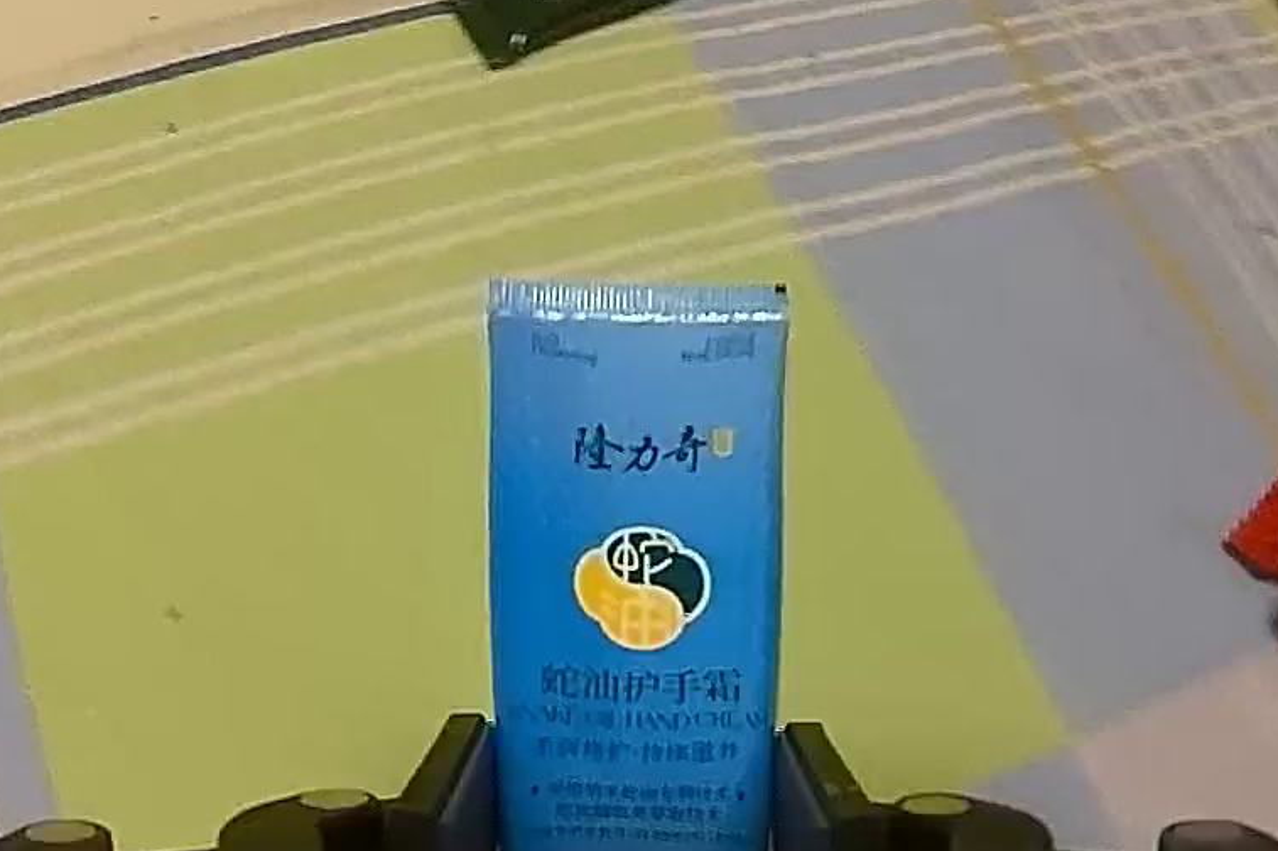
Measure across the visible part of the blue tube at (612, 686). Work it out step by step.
Physical size: about 3.0 cm
Edge pixels: (494, 684), (774, 691)
Size in the image = sqrt((774 - 494)^2 + (691 - 684)^2) = 280 px
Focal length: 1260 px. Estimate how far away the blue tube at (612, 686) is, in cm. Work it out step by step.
Distance = focal length * physical size / size in the image = 1260 * 3.0 / 280 = 13.5 cm
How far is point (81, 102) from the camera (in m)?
0.219
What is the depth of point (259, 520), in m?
0.189
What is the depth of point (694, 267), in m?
0.219
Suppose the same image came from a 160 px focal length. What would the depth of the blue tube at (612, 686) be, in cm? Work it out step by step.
Distance = focal length * physical size / size in the image = 160 * 3.0 / 280 = 1.7 cm
